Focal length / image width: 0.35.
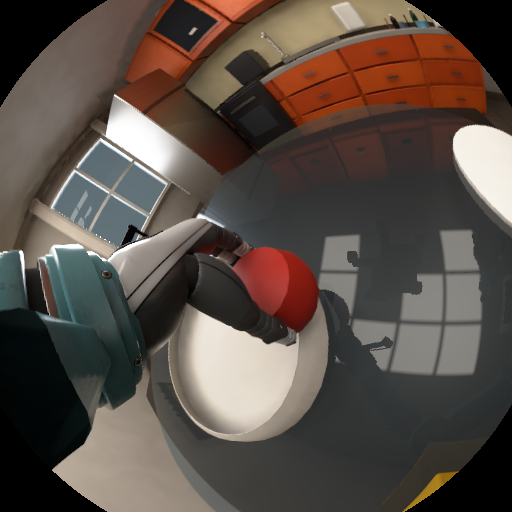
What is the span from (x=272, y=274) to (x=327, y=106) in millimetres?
1993

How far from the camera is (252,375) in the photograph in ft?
0.73

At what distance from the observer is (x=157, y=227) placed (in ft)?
8.36

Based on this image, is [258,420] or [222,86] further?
[222,86]

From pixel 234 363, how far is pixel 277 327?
18.8 centimetres

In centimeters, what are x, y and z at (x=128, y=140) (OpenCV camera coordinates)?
(-135.8, -123.0, 127.1)

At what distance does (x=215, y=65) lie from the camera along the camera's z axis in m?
1.23

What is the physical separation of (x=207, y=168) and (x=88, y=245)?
6.084 feet

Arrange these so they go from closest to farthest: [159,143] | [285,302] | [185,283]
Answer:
1. [185,283]
2. [285,302]
3. [159,143]

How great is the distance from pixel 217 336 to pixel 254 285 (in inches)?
8.53

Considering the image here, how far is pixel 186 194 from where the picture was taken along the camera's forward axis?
2915mm

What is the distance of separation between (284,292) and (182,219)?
10.198 ft

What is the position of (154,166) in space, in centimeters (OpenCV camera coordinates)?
(-118.2, -104.3, 166.3)

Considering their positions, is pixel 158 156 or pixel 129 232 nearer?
pixel 129 232

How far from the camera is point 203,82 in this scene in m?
1.48

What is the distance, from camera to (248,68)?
108.3cm

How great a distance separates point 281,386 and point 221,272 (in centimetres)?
19.8

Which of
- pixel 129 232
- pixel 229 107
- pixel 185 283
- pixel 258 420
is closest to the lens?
pixel 185 283

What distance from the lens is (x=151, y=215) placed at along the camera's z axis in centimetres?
238.7

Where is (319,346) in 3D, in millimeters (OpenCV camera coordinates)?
(67, 95, 163)

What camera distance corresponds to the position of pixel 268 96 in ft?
4.08

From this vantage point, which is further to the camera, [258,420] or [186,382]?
[186,382]

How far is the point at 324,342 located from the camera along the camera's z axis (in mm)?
168
